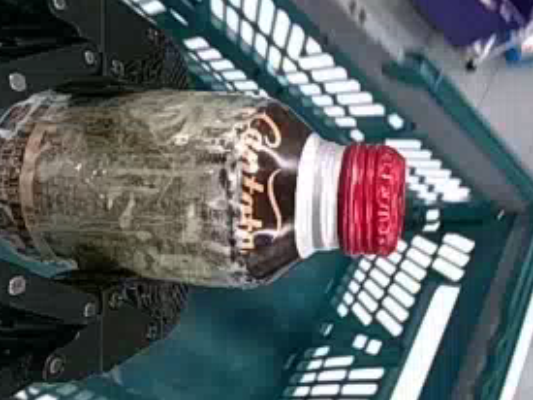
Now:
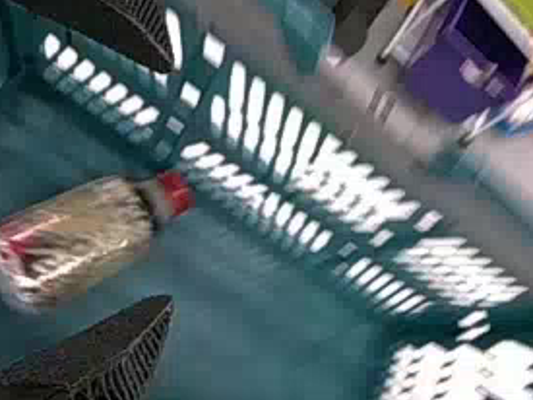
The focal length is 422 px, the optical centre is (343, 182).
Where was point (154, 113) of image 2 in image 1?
[158, 6]
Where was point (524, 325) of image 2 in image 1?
[469, 222]
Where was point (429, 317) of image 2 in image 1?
hidden
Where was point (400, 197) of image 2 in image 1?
[369, 101]
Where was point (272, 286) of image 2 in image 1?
hidden
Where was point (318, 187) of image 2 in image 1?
[301, 86]
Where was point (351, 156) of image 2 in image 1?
[329, 59]
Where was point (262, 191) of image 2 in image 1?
[254, 86]
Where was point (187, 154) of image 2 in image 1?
[189, 46]
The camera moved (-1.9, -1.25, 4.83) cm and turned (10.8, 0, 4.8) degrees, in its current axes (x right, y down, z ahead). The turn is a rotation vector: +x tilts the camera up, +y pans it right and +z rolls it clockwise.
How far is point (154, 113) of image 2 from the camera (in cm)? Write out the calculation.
In image 1: (158, 6)
Lens distortion: small
Corrected for the turn = (158, 6) rotated by (-10.8, 0, -4.8) degrees = (158, 108)
Parallax in y = 108 − 113 = -5 px, too small to triangulate
Depth by eye ≈ 32.5 cm
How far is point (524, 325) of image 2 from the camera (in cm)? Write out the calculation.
In image 1: (469, 222)
Lens distortion: small
Corrected for the turn = (469, 222) rotated by (-10.8, 0, -4.8) degrees = (480, 293)
Parallax in x = 480 − 524 = -44 px
Pixels from centre = 480 − 343 = 137 px
Depth = (focal length × move right − pixels from centre × move ahead) ÷ parallax = (422 × (-1.9) − 137 × 4.83) ÷ (-44) = (-801.8 − 661.71) ÷ (-44) = -1463.51 ÷ (-44) = 33.3 cm
